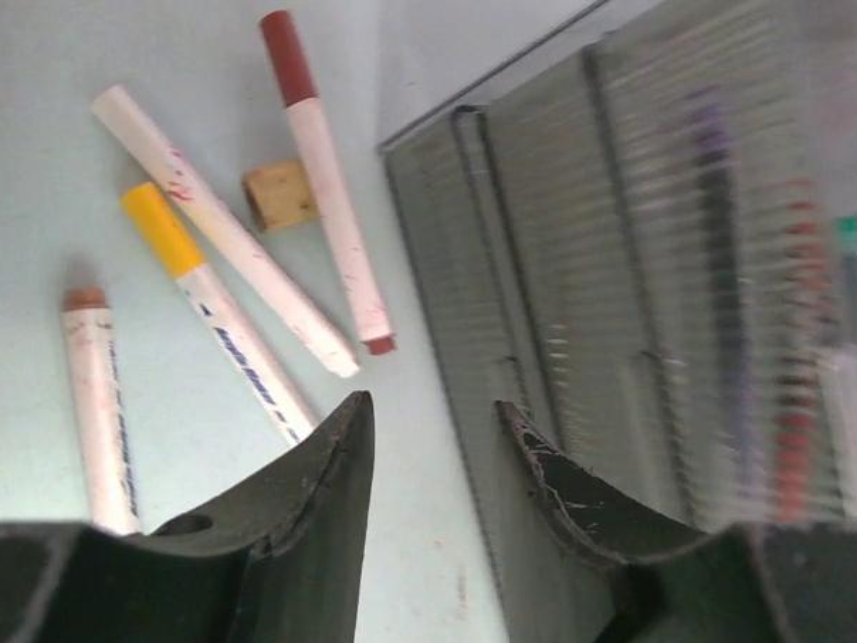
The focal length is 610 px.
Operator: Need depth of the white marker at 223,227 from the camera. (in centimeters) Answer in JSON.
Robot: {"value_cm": 20.4}
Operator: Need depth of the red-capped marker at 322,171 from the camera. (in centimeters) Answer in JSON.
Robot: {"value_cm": 21.2}
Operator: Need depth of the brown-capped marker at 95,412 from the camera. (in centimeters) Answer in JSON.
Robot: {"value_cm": 18.2}
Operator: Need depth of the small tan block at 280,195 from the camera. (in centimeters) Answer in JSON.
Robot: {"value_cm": 21.4}
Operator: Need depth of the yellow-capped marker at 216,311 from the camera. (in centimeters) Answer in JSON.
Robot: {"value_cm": 20.3}
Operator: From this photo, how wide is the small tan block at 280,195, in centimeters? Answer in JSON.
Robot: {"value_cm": 2.2}
